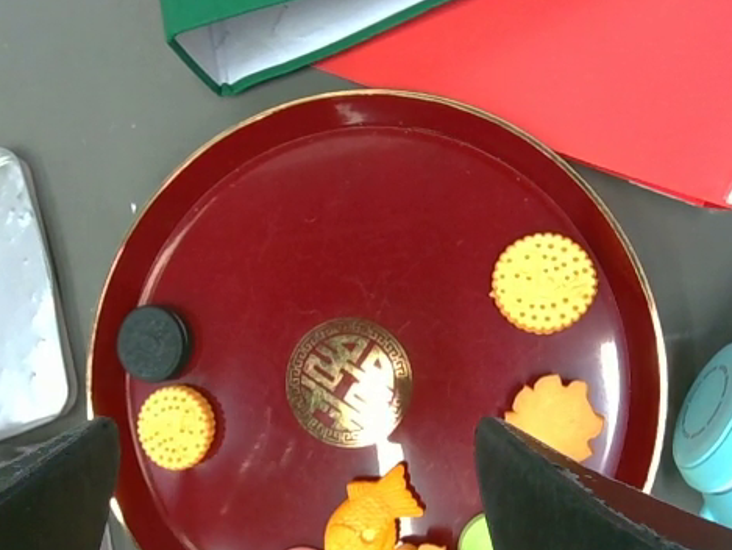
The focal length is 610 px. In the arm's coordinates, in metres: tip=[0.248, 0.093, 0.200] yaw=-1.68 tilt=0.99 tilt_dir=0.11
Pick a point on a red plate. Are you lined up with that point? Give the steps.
Red plate: at (367, 205)
Where the gripper would land, going straight down: (408, 413)
Offset right in the picture ≈ -0.020 m
Offset up in the picture ≈ 0.112 m
Picture right, in the arm's axes = (cos(yaw), sin(yaw)) = (cos(-1.68), sin(-1.68)) = (-0.109, -0.994)
Picture up, in the arm's axes = (-sin(yaw), cos(yaw)) = (0.994, -0.109)
Move = offset right · picture right + offset up · picture up = -0.020 · (-0.109, -0.994) + 0.112 · (0.994, -0.109) = (0.114, 0.008) m
Goal = tip + move = (0.248, 0.093) + (0.114, 0.008) = (0.362, 0.101) m
Length of the move = √(0.114² + 0.008²) = 0.114 m
Lined up (within 0.02 m)? 0.114 ≥ 0.02, so no
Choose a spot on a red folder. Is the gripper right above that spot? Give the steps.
Red folder: at (659, 75)
Where the gripper would land, going straight down: (408, 413)
Offset right in the picture ≈ 0.118 m
Offset up in the picture ≈ 0.152 m
Picture right, in the arm's axes = (cos(yaw), sin(yaw)) = (cos(-1.68), sin(-1.68)) = (-0.109, -0.994)
Picture up, in the arm's axes = (-sin(yaw), cos(yaw)) = (0.994, -0.109)
Move = offset right · picture right + offset up · picture up = 0.118 · (-0.109, -0.994) + 0.152 · (0.994, -0.109) = (0.138, -0.134) m
Goal = tip + move = (0.248, 0.093) + (0.138, -0.134) = (0.386, -0.041) m
Length of the move = √(0.138² + (-0.134)²) = 0.192 m
Lined up (within 0.02 m)? 0.192 ≥ 0.02, so no
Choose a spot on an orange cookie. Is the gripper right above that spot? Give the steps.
Orange cookie: at (551, 411)
Where the gripper would land, going straight down: (408, 413)
Offset right in the picture ≈ 0.069 m
Offset up in the picture ≈ 0.002 m
Picture right, in the arm's axes = (cos(yaw), sin(yaw)) = (cos(-1.68), sin(-1.68)) = (-0.109, -0.994)
Picture up, in the arm's axes = (-sin(yaw), cos(yaw)) = (0.994, -0.109)
Move = offset right · picture right + offset up · picture up = 0.069 · (-0.109, -0.994) + 0.002 · (0.994, -0.109) = (-0.006, -0.069) m
Goal = tip + move = (0.248, 0.093) + (-0.006, -0.069) = (0.242, 0.024) m
Length of the move = √((-0.006)² + (-0.069)²) = 0.069 m
Lined up (within 0.02 m)? 0.069 ≥ 0.02, so no
